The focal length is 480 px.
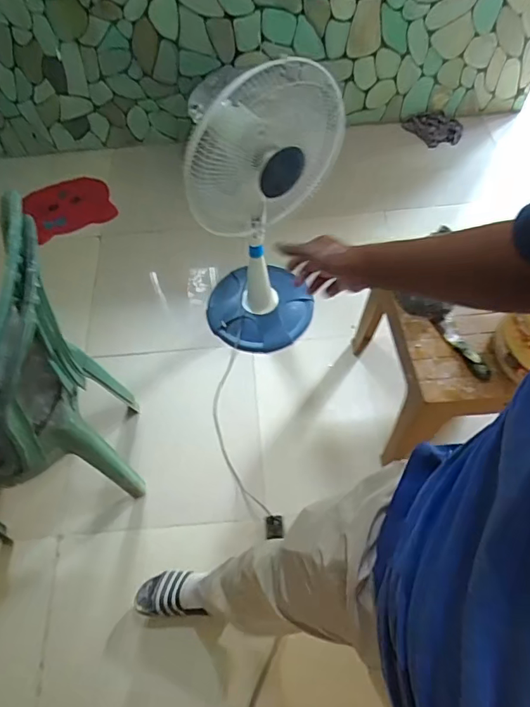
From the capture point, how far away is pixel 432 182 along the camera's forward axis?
2.332 metres

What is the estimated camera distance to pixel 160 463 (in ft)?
4.838

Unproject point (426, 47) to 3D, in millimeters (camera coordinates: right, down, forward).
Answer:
(720, -1364, 2125)

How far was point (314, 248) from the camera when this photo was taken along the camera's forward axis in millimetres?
639

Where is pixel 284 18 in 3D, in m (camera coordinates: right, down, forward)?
(0.073, -1.274, 1.793)

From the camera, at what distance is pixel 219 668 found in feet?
4.117

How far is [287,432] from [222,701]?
0.723 meters

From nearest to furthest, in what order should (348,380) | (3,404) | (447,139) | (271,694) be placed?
(3,404)
(271,694)
(348,380)
(447,139)

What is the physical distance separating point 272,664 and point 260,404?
717mm

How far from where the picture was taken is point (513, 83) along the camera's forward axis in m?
2.327

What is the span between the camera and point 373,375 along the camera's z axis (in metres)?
1.663

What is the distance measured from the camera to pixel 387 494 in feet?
1.871

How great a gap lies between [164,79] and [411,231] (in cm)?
123.8

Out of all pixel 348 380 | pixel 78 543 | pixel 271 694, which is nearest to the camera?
pixel 271 694

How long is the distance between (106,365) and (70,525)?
51.2 centimetres

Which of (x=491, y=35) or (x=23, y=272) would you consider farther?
(x=491, y=35)

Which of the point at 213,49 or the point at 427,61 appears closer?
the point at 213,49

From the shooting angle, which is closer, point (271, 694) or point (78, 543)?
point (271, 694)

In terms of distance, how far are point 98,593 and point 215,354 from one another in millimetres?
795

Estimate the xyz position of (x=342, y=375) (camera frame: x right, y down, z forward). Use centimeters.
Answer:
(26.7, 7.5, 168.2)

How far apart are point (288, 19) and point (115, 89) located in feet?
2.421

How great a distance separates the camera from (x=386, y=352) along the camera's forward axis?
167.4 centimetres

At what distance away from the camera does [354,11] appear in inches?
76.06
